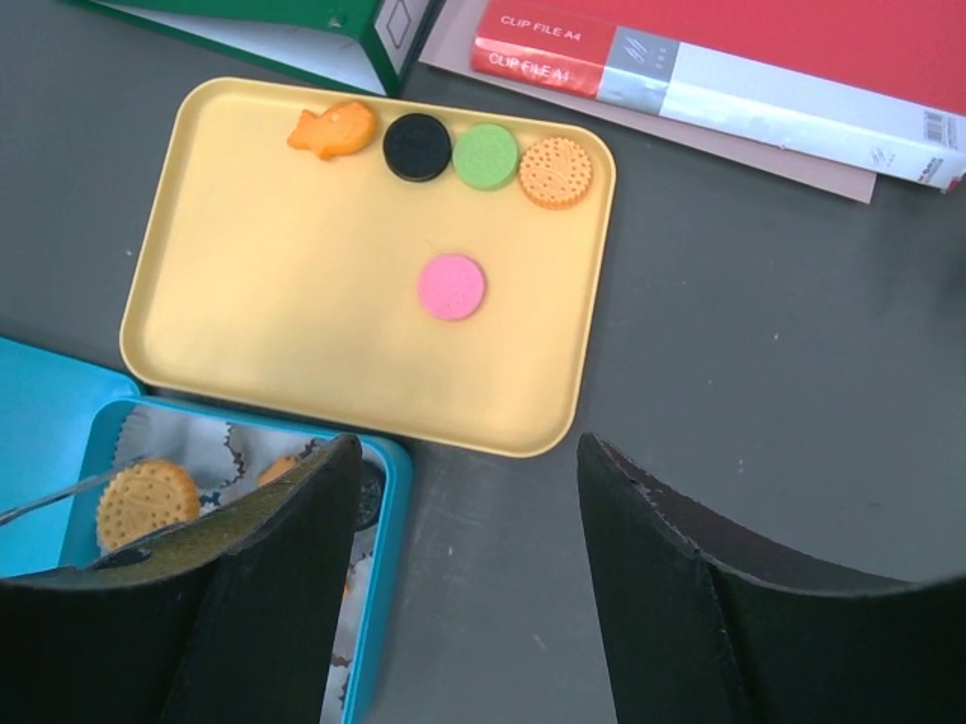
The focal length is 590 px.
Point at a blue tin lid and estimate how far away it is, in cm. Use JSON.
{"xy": [52, 392], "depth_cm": 40.7}
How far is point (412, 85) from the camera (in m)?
0.414
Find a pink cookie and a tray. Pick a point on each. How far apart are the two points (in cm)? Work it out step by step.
Pink cookie: at (450, 279), depth ≈ 39.1 cm
Tray: at (273, 300), depth ≈ 40.3 cm
Difference in the image plane ≈ 12.2 cm
Depth difference = 40.3 - 39.1 = 1.2 cm
Distance = sqrt(difference in the image plane^2 + depth difference^2) = sqrt(12.2^2 + 1.2^2) = 12.3 cm
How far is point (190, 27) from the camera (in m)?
0.422
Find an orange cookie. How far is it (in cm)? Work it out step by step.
Pixel: (554, 166)
Edges: (519, 173), (592, 173)
Span in pixels = 592 - 519 = 73 px
True span ≈ 4.8 cm
Distance = focal length * true span / span in pixels = 590 * 4.8 / 73 = 38.8 cm
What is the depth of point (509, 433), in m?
0.380
